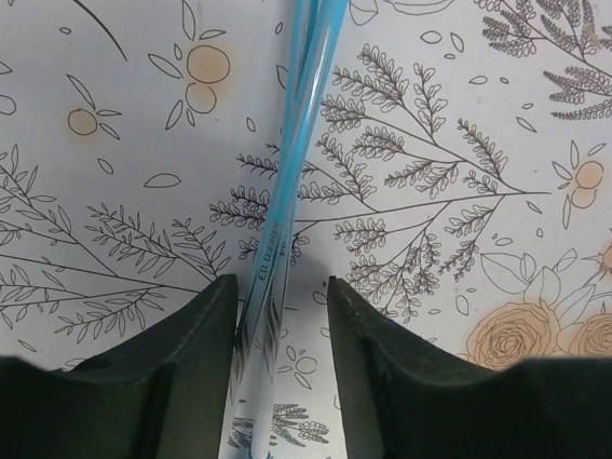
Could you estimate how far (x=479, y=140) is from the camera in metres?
0.147

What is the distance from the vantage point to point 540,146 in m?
0.151

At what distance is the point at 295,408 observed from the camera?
0.171 meters

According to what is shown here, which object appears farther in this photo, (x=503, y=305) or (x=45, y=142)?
(x=503, y=305)

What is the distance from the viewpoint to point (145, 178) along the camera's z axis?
13.4 centimetres

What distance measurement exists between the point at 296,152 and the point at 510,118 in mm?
75

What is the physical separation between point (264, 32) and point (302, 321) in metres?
0.099

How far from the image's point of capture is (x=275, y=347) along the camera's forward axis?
0.158 metres

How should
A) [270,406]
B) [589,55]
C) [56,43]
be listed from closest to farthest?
[56,43] < [589,55] < [270,406]

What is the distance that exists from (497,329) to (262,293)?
0.097 m

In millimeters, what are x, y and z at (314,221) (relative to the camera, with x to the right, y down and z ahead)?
(3, -3, 147)

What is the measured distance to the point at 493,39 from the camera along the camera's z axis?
13.7 cm

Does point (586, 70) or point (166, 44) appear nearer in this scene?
point (166, 44)

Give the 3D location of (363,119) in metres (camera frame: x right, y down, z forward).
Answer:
(0.018, -0.036, 0.139)

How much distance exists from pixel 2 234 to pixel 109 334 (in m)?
0.049

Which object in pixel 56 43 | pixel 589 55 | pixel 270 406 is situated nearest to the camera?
pixel 56 43

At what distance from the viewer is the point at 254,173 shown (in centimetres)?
13.9

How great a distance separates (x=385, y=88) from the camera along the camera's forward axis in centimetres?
13.7

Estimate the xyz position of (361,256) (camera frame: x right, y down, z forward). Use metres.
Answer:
(0.020, 0.010, 0.154)

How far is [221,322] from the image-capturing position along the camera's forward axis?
0.369 feet

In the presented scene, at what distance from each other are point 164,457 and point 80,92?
108 mm

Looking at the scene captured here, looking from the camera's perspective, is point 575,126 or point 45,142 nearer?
point 45,142
